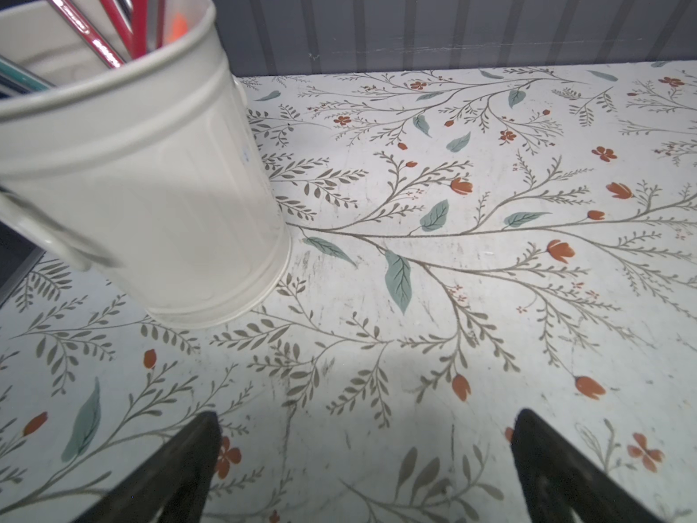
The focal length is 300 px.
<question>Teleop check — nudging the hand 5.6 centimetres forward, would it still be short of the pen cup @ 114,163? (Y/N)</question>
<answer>N</answer>
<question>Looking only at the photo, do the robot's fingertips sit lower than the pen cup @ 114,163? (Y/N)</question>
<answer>Y</answer>
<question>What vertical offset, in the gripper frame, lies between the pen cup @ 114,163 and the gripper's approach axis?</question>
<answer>7.1 centimetres up</answer>
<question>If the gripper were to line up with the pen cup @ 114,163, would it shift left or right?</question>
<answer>left</answer>
